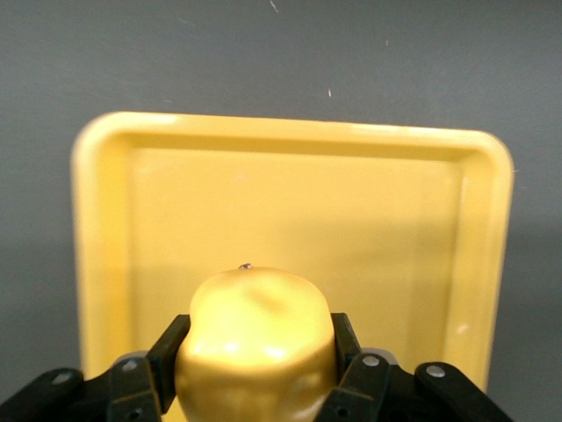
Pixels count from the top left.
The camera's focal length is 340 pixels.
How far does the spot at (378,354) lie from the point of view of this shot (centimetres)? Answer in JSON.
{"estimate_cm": 11.7}
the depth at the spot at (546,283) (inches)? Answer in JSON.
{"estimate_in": 12.9}
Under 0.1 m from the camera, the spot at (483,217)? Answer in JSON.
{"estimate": false}
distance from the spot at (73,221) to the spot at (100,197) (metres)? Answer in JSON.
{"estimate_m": 0.050}
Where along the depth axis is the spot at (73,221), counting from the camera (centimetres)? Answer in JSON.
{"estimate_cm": 27.7}
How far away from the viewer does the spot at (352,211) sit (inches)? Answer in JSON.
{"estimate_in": 11.6}
